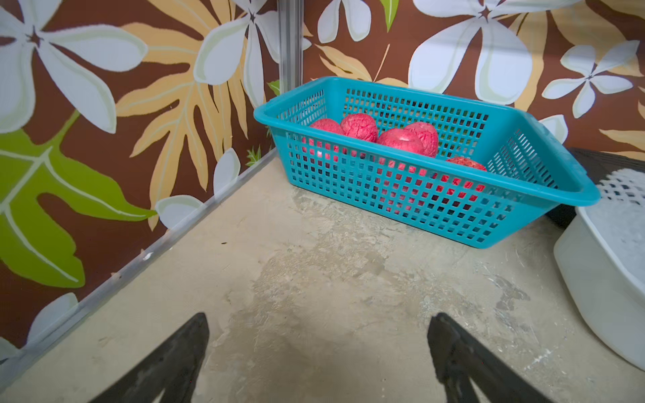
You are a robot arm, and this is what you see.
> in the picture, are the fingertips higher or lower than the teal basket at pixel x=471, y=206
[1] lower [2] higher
[1] lower
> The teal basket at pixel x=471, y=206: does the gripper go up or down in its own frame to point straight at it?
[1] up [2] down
[2] down
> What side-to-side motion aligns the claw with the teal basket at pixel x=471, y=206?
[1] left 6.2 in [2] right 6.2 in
[2] right 6.2 in
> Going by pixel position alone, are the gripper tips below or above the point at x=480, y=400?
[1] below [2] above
[2] above
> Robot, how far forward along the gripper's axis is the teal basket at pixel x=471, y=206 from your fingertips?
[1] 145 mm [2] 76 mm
[1] 145 mm
